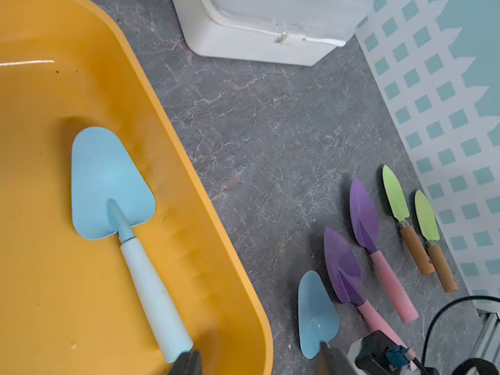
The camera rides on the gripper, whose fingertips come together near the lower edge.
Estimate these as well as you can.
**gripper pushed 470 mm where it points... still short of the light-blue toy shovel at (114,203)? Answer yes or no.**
No.

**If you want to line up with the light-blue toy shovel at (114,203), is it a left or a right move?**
left

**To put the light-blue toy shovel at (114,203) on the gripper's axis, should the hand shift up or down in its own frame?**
Down.

